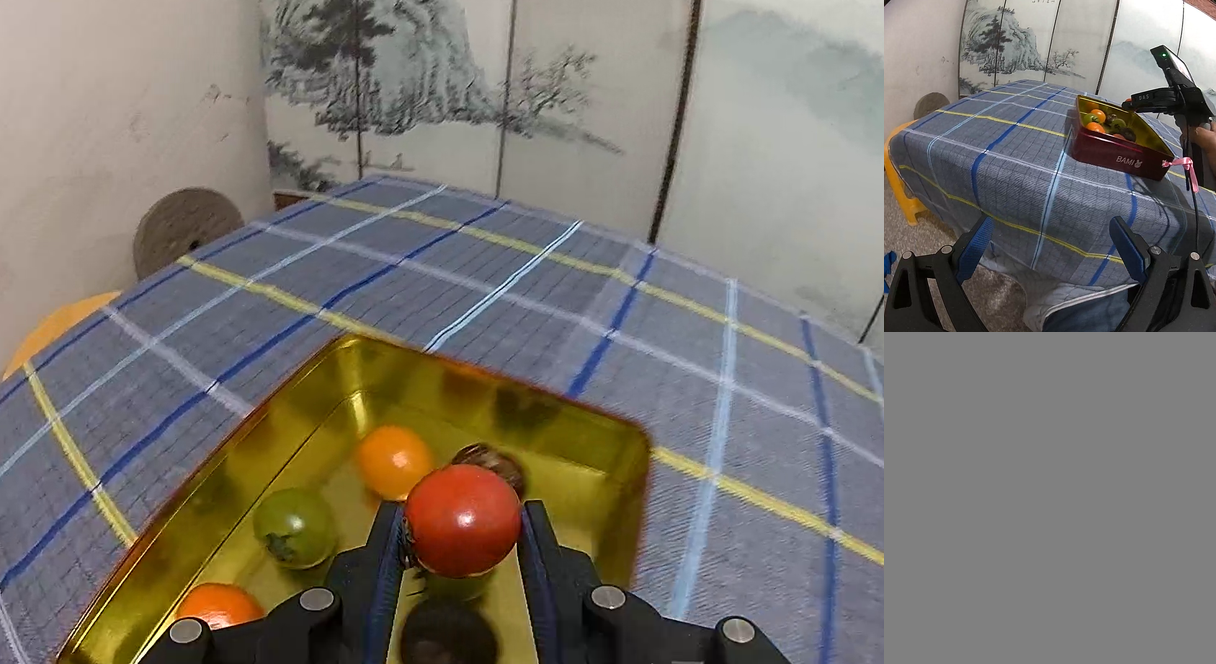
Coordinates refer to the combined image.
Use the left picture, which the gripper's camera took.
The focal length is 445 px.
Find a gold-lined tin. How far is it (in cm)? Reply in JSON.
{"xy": [580, 426], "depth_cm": 22.5}
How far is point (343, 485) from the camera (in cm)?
22.7
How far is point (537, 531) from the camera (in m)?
0.104
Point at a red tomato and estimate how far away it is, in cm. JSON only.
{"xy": [462, 522], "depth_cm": 10.5}
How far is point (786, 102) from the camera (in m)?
0.473
